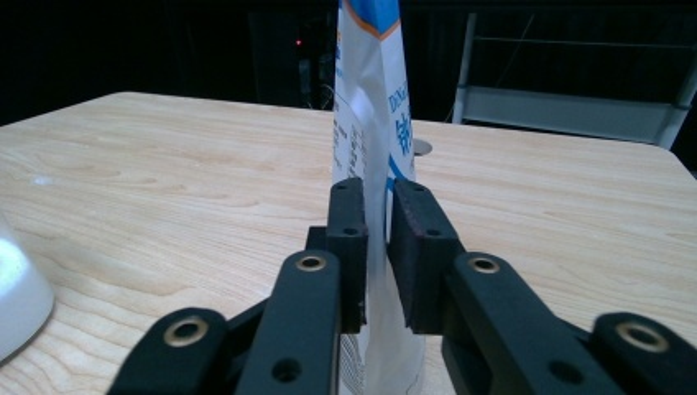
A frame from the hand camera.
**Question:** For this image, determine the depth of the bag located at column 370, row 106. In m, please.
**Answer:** 0.103 m

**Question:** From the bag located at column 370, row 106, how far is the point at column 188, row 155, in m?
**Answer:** 0.335 m

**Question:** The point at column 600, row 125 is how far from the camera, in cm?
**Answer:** 133.7 cm

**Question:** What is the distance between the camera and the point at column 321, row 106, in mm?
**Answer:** 1888 mm

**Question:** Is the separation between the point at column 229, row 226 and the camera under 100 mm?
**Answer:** nope

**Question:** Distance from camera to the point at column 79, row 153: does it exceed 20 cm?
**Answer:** yep

